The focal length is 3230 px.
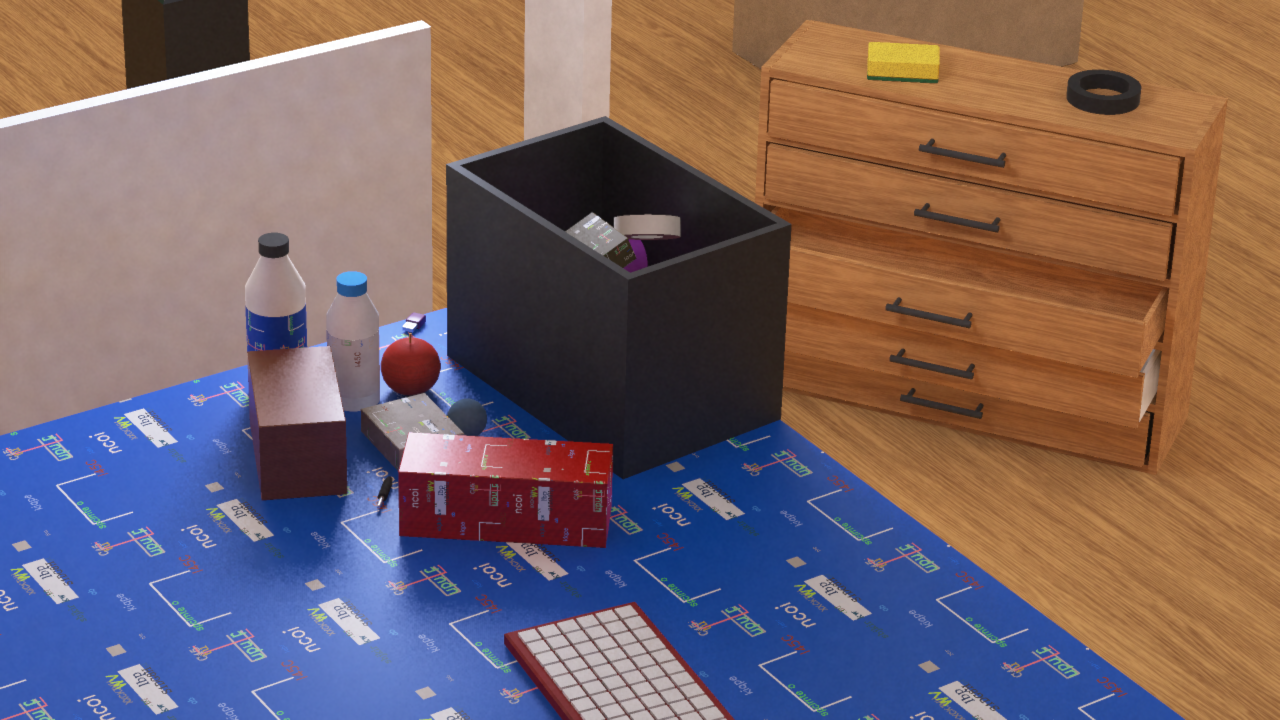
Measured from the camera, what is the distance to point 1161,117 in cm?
476.3

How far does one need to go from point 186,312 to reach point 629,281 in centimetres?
80.6

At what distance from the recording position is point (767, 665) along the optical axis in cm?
287.1

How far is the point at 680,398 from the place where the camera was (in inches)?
123.75

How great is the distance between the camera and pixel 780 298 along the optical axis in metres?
3.174

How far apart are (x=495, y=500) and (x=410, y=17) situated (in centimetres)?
348.2

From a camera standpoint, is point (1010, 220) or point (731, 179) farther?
point (731, 179)

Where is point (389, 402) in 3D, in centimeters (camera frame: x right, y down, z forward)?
(-24.8, 4.2, 320.4)

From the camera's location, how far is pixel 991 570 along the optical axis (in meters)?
4.692

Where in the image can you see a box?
(297, 423)

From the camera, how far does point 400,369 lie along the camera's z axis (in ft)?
10.620

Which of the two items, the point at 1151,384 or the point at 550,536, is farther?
the point at 1151,384

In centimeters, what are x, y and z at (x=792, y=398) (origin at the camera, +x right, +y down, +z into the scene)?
(24.1, 6.1, 511.2)

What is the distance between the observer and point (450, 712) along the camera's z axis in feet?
9.176

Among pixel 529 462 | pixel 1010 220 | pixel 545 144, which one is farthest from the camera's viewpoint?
pixel 1010 220

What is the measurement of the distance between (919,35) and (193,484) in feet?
10.252

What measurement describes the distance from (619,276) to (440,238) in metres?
2.543

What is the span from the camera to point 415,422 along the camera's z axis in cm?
317.1
